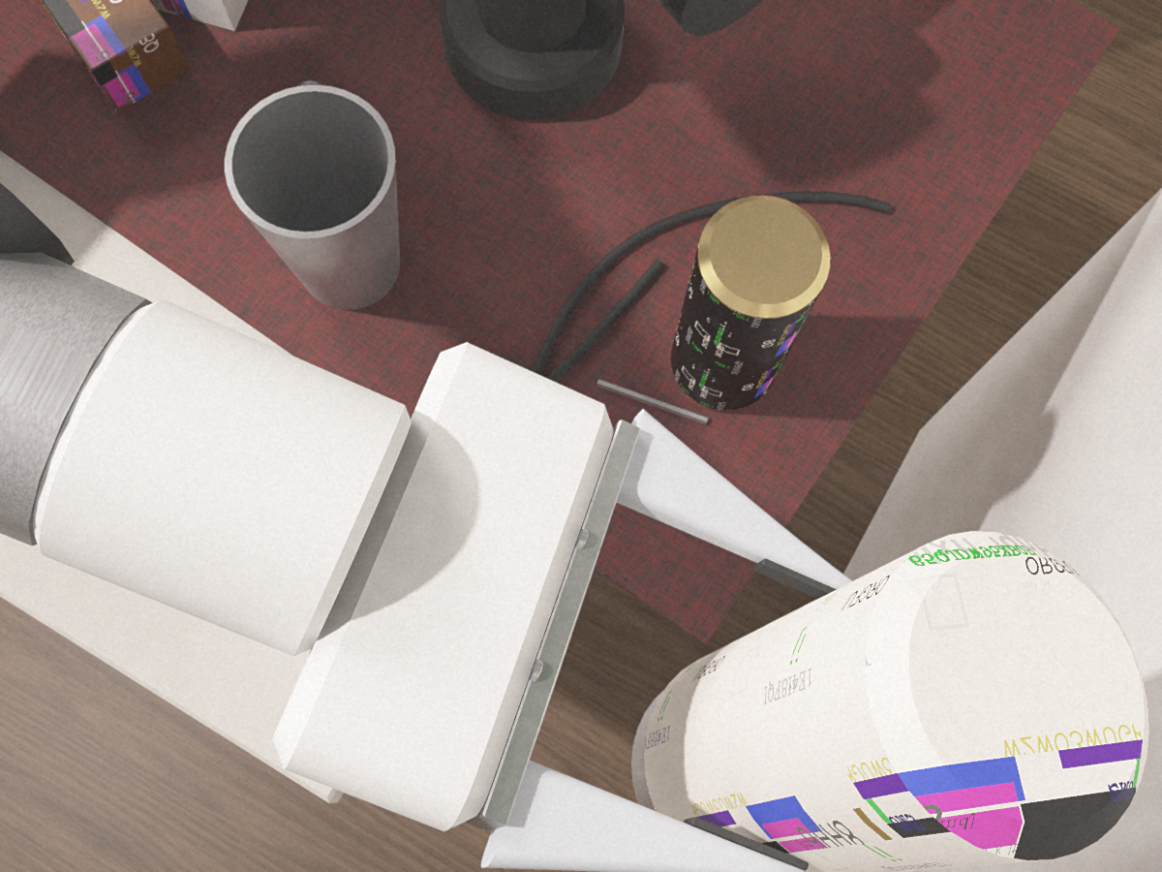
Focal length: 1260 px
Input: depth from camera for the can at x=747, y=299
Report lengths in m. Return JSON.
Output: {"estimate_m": 0.495}
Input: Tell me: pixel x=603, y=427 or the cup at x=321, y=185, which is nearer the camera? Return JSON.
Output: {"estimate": "pixel x=603, y=427"}
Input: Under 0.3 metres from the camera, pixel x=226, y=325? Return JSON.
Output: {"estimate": false}
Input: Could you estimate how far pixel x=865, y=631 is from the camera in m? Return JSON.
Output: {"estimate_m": 0.250}
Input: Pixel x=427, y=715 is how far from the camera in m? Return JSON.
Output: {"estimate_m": 0.274}
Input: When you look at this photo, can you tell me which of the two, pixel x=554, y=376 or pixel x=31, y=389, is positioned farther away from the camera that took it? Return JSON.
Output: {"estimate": "pixel x=554, y=376"}
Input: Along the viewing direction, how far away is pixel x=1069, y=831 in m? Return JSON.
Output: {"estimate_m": 0.241}
